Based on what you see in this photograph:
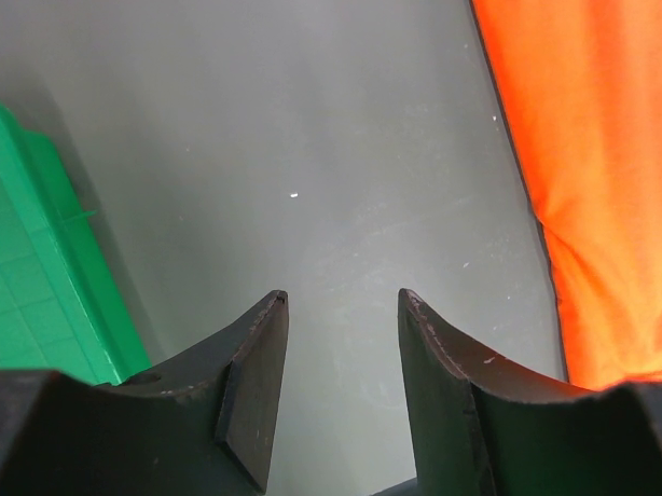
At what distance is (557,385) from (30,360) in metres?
0.30

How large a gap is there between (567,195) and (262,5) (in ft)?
0.69

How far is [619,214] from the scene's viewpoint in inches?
10.22

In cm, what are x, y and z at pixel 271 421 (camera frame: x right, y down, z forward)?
(-1.7, 4.9, 11.9)

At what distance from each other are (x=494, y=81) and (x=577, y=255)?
12.0cm

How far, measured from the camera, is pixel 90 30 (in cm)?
22.5

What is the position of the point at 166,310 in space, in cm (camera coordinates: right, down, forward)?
(-10.3, 3.9, 26.5)

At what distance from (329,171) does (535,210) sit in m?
0.13

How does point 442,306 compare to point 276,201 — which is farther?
point 442,306

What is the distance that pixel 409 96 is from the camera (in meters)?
0.25

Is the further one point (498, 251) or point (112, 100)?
point (498, 251)

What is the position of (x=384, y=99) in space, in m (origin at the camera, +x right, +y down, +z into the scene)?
(0.031, -0.087, 0.246)

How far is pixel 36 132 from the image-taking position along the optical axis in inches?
9.23

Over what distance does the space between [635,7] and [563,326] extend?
198 millimetres

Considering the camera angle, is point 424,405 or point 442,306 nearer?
point 424,405

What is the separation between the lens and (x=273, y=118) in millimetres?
243

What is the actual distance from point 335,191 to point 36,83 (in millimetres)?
174

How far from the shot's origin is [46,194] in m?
0.19

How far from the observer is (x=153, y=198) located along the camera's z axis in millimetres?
249

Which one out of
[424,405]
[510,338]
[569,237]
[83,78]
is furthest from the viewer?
[510,338]

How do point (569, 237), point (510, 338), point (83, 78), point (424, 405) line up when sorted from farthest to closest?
point (510, 338) > point (569, 237) > point (83, 78) > point (424, 405)

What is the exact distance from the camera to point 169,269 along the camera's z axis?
0.26 meters

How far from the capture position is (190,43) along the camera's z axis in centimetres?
23.1
